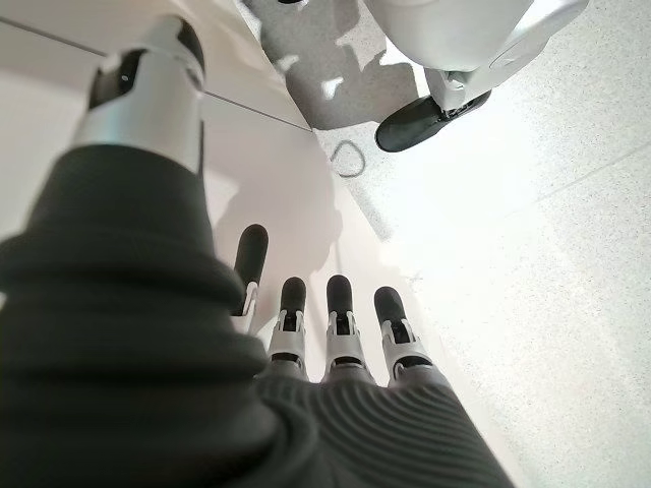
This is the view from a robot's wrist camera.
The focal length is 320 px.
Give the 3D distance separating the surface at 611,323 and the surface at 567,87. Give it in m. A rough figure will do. 0.39 m
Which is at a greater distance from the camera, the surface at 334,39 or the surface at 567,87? the surface at 334,39
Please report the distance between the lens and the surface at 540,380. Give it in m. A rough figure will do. 0.58 m
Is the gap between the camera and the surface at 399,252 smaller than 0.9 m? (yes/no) yes
